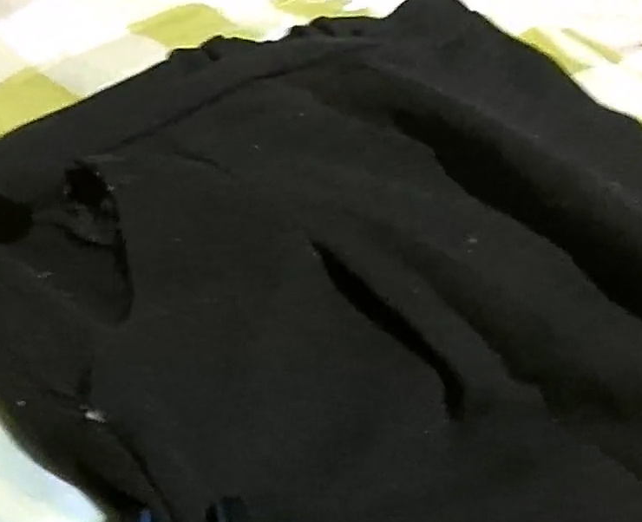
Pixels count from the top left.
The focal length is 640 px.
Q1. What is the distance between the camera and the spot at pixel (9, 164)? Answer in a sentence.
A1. Seen from the camera, the spot at pixel (9, 164) lies at a depth of 199 mm.

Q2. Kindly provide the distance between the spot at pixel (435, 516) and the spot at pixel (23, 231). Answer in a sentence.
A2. The direct distance between the spot at pixel (435, 516) and the spot at pixel (23, 231) works out to 142 mm.

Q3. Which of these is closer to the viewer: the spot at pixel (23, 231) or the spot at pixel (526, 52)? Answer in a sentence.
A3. From the camera's viewpoint, the closer of the spot at pixel (23, 231) and the spot at pixel (526, 52) is the spot at pixel (23, 231).

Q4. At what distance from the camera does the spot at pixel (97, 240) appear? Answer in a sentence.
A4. From the viewpoint of this photo, the spot at pixel (97, 240) is 188 mm away.

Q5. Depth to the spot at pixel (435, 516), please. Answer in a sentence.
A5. Seen from the camera, the spot at pixel (435, 516) lies at a depth of 146 mm.

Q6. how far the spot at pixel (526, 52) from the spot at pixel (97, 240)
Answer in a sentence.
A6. The straight-line distance between the spot at pixel (526, 52) and the spot at pixel (97, 240) is 282 mm.

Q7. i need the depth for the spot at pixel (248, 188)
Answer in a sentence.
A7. The camera is separated from the spot at pixel (248, 188) by 211 mm.

